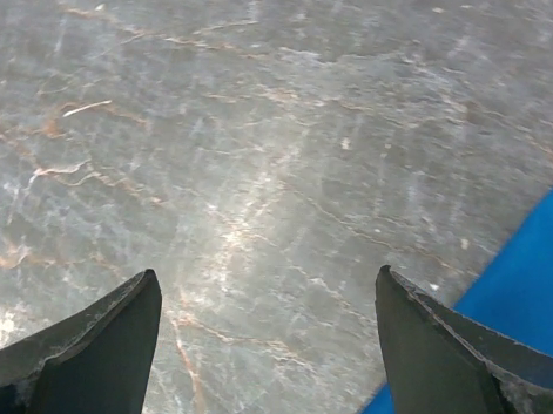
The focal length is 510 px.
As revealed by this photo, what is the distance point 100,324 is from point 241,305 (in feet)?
0.549

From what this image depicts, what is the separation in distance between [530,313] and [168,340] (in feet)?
0.591

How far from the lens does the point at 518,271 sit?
8.39 inches

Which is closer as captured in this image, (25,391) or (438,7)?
(25,391)

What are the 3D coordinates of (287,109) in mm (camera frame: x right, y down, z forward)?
(5, -49, 260)

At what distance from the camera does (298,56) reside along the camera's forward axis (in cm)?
26.0

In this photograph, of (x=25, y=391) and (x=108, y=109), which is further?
(x=108, y=109)

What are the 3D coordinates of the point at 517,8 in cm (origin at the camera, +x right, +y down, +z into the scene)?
(10.7, -8.8, 22.9)

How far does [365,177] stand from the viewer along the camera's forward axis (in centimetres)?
24.7

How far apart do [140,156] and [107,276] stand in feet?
0.235

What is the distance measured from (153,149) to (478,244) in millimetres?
176

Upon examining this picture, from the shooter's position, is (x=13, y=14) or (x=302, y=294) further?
(x=13, y=14)

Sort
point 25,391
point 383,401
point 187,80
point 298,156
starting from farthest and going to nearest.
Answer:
point 187,80, point 298,156, point 383,401, point 25,391

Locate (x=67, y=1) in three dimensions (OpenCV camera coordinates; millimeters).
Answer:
(-126, -123, 307)

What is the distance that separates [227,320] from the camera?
0.872 feet

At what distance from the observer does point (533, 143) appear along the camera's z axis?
0.224 meters

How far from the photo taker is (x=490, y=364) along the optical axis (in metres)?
0.079

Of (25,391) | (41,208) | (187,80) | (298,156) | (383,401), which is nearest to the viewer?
(25,391)

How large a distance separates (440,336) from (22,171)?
0.960ft

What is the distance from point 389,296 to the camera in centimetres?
13.1

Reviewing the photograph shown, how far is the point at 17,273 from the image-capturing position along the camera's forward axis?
311 millimetres

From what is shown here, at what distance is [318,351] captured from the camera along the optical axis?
0.250m

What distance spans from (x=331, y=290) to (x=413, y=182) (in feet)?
0.214
